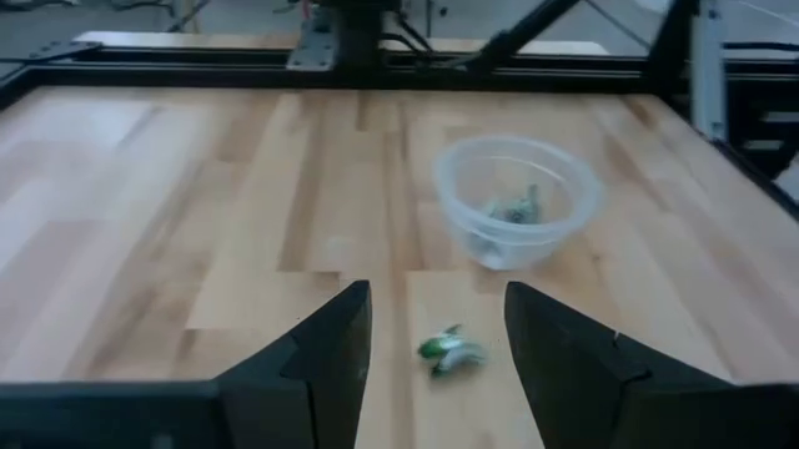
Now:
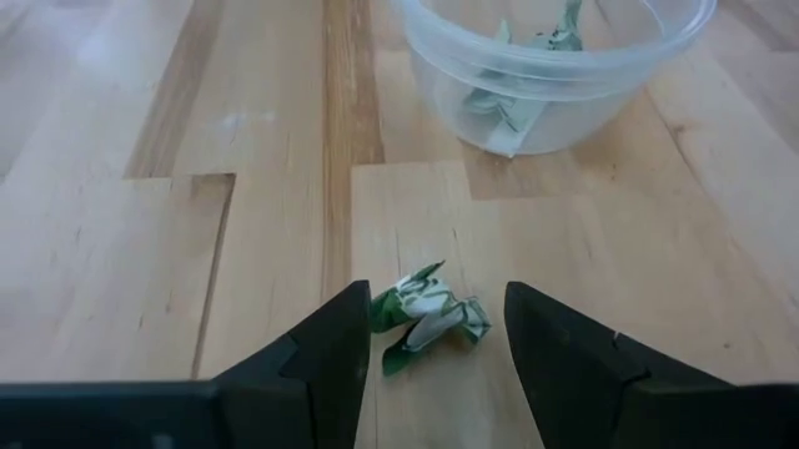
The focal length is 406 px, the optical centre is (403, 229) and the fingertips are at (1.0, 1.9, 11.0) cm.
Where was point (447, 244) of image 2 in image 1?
[462, 316]
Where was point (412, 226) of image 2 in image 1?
[443, 306]
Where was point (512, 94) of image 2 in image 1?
[495, 240]
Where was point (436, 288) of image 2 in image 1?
[457, 336]
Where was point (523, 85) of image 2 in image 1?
[501, 236]
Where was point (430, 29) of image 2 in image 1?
[451, 205]
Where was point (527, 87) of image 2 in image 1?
[503, 238]
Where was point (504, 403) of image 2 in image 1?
[508, 405]
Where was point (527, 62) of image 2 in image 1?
[503, 227]
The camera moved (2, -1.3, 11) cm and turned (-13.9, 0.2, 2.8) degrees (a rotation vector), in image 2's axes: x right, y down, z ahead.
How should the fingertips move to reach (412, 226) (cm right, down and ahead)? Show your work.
Match in image 1: (443, 306)
Lens distortion: small
Without the rotation = (443, 306) rotated by (13.9, -0.2, -2.8) degrees = (442, 205)
Parallax in x = 442 - 412 = 30 px
Pixels from centre = 442 - 403 = 39 px
Depth = (focal length · move right - pixels from centre · move ahead) / parallax = (406 · 2 - 39 · 11) / 30 = (812 - 429) / 30 = 383 / 30 = 12.8 cm
Right of the camera = (x - centre x) · depth / focal length = (412 - 403) · 12.8 / 406 = 0.3 cm
Down from the camera = (y - centre y) · depth / focal length = (226 - 229) · 12.8 / 406 = -0.1 cm
From the fingertips = (right, down, depth) - fingertips = (0.3, -0.1, 12.8) - (1.0, 1.9, 11.0) = (-0.7, -2.0, 1.8) cm
Between the fingers? no
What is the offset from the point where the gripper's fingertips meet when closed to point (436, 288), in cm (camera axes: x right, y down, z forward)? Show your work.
Match in image 1: (457, 336)
Lens distortion: small
Without the rotation = (457, 336) rotated by (13.9, -0.2, -2.8) degrees = (456, 233)
Parallax in y = 233 - 288 = -55 px
Pixels from centre = 233 - 229 = 4 px
Depth = (focal length · move down - pixels from centre · move ahead) / parallax = (406 · (-1.3) - 4 · 11) / (-55) = (-527.8 - 44) / (-55) = -571.8 / (-55) = 10.4 cm
Right of the camera = (x - centre x) · depth / focal length = (436 - 403) · 10.4 / 406 = 0.8 cm
Down from the camera = (y - centre y) · depth / focal length = (288 - 229) · 10.4 / 406 = 1.5 cm
From the fingertips = (right, down, depth) - fingertips = (0.8, 1.5, 10.4) - (1.0, 1.9, 11.0) = (-0.2, -0.4, -0.6) cm
Between the fingers? yes
